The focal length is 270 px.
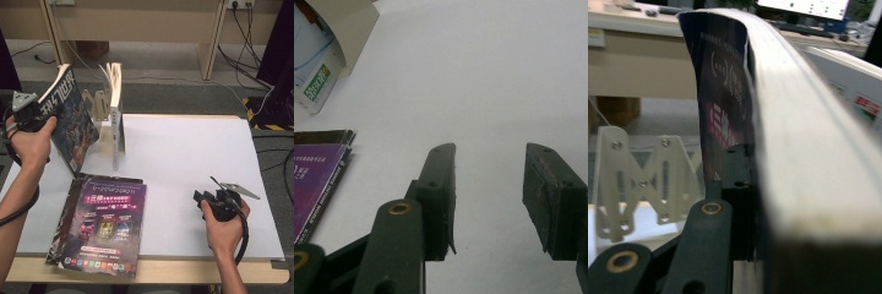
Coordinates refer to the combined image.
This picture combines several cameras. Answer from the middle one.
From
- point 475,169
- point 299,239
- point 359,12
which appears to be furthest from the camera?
point 359,12

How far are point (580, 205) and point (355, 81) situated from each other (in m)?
0.293

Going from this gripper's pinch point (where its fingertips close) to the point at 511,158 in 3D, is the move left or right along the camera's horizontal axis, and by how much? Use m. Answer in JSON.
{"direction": "right", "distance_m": 0.025}

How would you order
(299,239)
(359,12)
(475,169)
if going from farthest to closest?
(359,12) → (299,239) → (475,169)

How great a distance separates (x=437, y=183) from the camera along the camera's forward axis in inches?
3.03

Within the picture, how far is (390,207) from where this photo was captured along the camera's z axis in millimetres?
72

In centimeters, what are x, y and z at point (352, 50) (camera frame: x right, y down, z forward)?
(-10.8, -11.8, 33.8)

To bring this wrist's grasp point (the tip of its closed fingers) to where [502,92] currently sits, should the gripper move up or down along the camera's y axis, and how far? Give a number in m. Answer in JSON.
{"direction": "up", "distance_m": 0.048}

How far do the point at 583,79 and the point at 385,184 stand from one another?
6.26 inches

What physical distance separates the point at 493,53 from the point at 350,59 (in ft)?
0.608

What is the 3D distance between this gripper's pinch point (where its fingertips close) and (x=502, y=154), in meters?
0.061

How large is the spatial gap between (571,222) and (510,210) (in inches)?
3.07

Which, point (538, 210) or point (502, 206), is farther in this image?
point (502, 206)

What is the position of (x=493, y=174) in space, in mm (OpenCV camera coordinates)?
(33, 17, 164)

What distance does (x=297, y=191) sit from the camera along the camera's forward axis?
0.223m

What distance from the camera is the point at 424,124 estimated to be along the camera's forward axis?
0.219 meters

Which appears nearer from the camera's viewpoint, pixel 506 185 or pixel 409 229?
pixel 409 229

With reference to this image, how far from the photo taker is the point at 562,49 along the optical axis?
19.6 cm

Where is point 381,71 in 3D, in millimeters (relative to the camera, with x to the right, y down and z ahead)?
(-64, -83, 300)

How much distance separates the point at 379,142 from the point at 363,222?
70mm

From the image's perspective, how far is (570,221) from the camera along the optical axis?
0.230 feet

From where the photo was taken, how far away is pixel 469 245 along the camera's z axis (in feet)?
0.480

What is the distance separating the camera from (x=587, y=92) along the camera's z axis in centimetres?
16.5

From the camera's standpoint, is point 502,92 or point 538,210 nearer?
point 538,210

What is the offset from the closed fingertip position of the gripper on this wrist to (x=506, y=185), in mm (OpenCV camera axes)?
(20, 16, 45)

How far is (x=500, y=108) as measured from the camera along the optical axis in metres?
0.192

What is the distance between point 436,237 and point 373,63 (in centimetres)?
28.5
